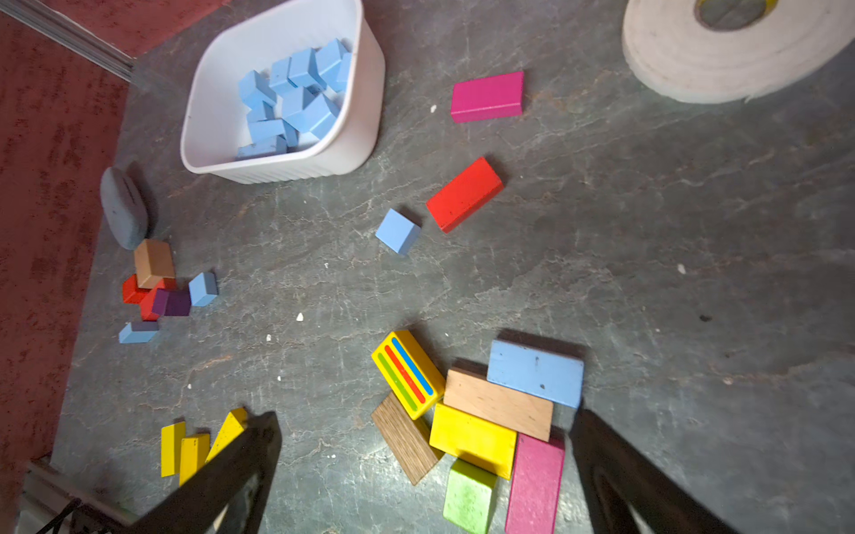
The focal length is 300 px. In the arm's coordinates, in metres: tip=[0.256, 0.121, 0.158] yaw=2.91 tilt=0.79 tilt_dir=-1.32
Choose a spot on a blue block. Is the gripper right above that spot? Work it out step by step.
Blue block: at (541, 373)
Where the gripper would land: (503, 379)
Gap right in the image ≈ 0.026 m
Gap up in the image ≈ 0.005 m
Image right, in the arm's axes = (cos(yaw), sin(yaw)) = (cos(2.91), sin(2.91)) = (-0.973, 0.230)
Image up, in the arm's axes = (-sin(yaw), cos(yaw)) = (-0.230, -0.973)
Move = gap right * image right + gap up * image up = 0.026 * (-0.973, 0.230) + 0.005 * (-0.230, -0.973) = (-0.026, 0.001) m
New position = tip + move = (0.256, 0.121) + (-0.026, 0.001) = (0.230, 0.122) m
Distance to move = sqrt((-0.026)^2 + 0.001^2) = 0.026 m
Lined up (within 0.02 m)? 0.026 >= 0.02, so no
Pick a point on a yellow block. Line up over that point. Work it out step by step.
Yellow block: at (467, 436)
Where the gripper would land: (503, 379)
Gap right in the image ≈ -0.028 m
Gap up in the image ≈ -0.038 m
Image right, in the arm's axes = (cos(yaw), sin(yaw)) = (cos(2.91), sin(2.91)) = (-0.973, 0.230)
Image up, in the arm's axes = (-sin(yaw), cos(yaw)) = (-0.230, -0.973)
Move = gap right * image right + gap up * image up = -0.028 * (-0.973, 0.230) + (-0.038) * (-0.230, -0.973) = (0.036, 0.031) m
New position = tip + move = (0.256, 0.121) + (0.036, 0.031) = (0.292, 0.152) m
Distance to move = sqrt(0.036^2 + 0.031^2) = 0.048 m
Lined up already (within 0.02 m)? 0.048 >= 0.02, so no
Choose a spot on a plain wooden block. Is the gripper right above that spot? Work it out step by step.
Plain wooden block: at (405, 432)
Where the gripper would land: (503, 379)
Gap right in the image ≈ -0.078 m
Gap up in the image ≈ -0.041 m
Image right, in the arm's axes = (cos(yaw), sin(yaw)) = (cos(2.91), sin(2.91)) = (-0.973, 0.230)
Image up, in the arm's axes = (-sin(yaw), cos(yaw)) = (-0.230, -0.973)
Move = gap right * image right + gap up * image up = -0.078 * (-0.973, 0.230) + (-0.041) * (-0.230, -0.973) = (0.085, 0.022) m
New position = tip + move = (0.256, 0.121) + (0.085, 0.022) = (0.341, 0.143) m
Distance to move = sqrt(0.085^2 + 0.022^2) = 0.088 m
Lined up (within 0.02 m)? 0.088 >= 0.02, so no
